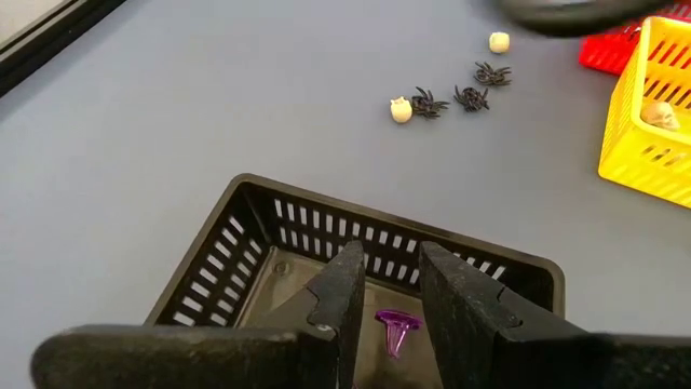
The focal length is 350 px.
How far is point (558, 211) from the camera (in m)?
0.220
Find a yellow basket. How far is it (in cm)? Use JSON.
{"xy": [646, 151], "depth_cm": 19.8}
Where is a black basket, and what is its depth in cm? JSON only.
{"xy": [270, 216], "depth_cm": 18.1}
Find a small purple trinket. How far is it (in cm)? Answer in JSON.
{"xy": [400, 322], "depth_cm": 18.0}
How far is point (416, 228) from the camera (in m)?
0.154
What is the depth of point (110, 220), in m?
0.218
